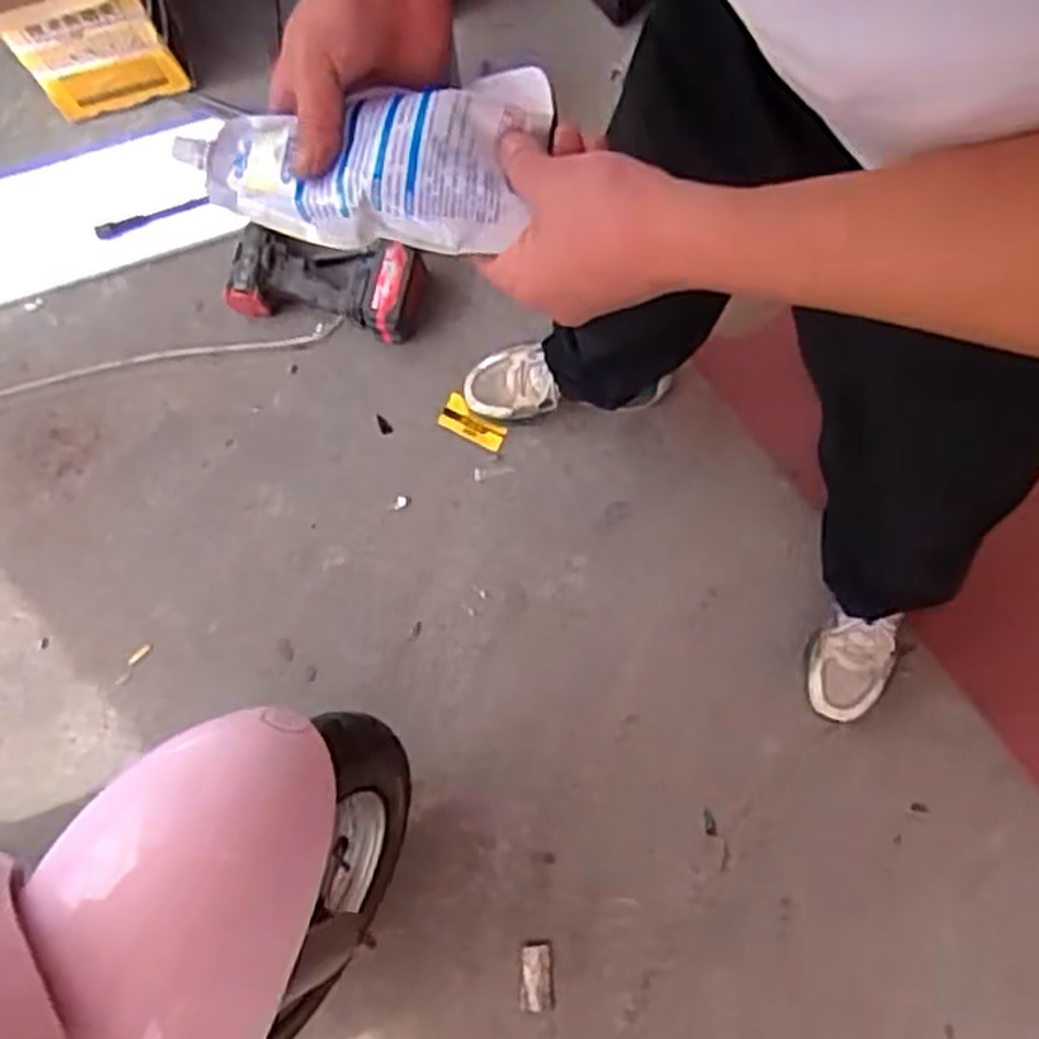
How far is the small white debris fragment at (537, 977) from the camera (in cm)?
119.2
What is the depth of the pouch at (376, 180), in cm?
48.9
